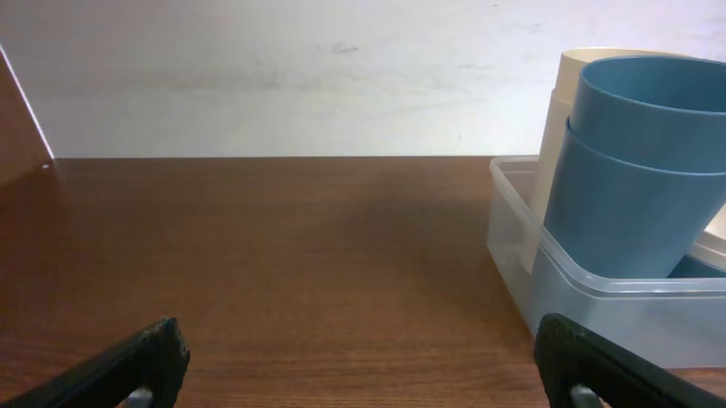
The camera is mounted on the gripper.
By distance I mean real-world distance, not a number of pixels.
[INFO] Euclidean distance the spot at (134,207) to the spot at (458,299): 43.2 centimeters
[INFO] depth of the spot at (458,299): 33.9 centimeters
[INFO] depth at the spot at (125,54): 56.4 centimeters
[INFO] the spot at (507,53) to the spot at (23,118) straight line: 78.0 centimeters
